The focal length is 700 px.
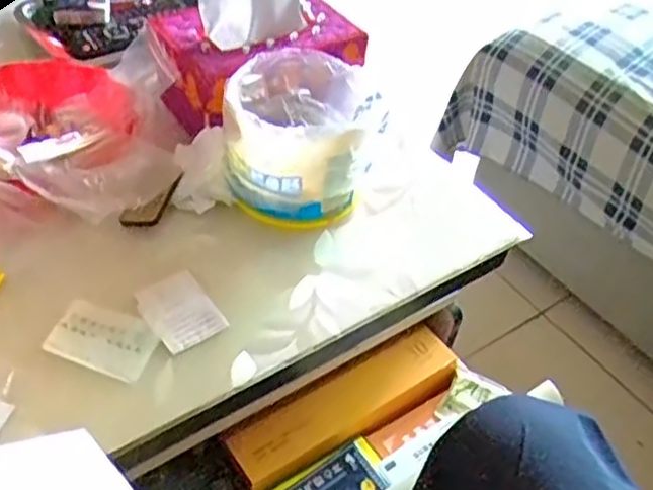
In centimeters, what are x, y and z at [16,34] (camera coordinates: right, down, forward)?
(-39.0, -26.4, 87.4)

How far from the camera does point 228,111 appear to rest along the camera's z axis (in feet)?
2.121

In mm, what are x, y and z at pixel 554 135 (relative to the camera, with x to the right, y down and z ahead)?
(342, -165, 1046)

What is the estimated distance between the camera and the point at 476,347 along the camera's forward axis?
141.5cm

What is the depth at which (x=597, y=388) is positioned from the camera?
48.64 inches

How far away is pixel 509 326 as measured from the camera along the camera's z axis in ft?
4.430

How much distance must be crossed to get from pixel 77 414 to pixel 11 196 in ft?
0.710

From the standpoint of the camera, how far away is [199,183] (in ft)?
2.211

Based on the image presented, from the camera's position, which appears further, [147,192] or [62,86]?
[62,86]

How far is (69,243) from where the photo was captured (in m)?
0.633

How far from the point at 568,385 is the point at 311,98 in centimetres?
82.8

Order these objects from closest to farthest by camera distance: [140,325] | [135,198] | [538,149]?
[140,325] → [135,198] → [538,149]

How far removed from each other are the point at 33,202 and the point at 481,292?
37.37 inches

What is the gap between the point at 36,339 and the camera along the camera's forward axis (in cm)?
56.6

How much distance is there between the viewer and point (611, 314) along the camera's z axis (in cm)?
118.6

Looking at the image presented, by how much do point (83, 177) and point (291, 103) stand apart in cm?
22.1

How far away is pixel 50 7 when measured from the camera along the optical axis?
0.874 metres

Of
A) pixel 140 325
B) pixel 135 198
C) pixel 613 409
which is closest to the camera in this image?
pixel 140 325

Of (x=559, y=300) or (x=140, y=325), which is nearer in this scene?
(x=140, y=325)

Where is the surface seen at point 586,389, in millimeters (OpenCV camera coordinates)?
(469, 260, 1256)

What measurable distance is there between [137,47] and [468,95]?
616mm

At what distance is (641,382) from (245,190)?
835 millimetres

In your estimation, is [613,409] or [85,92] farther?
[613,409]
